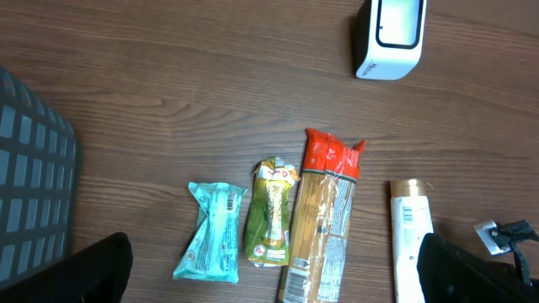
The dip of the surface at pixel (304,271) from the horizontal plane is 25°.
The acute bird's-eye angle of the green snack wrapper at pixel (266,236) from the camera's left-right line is 82°.
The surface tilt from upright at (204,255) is 87°.
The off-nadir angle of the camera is 14°.
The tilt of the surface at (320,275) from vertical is 89°.
